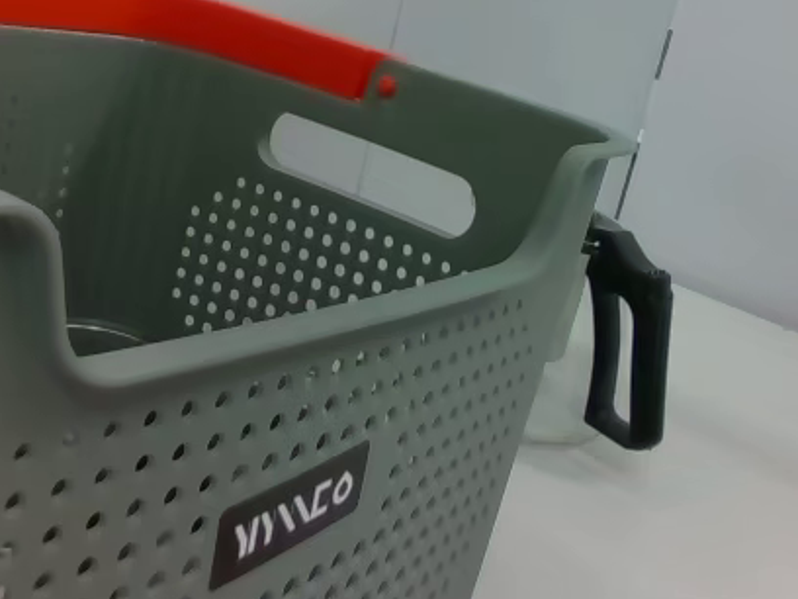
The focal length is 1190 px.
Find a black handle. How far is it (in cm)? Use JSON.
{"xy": [622, 273], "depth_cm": 59.7}
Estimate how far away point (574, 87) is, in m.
0.923
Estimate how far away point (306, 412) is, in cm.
29.3
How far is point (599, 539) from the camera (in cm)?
54.8
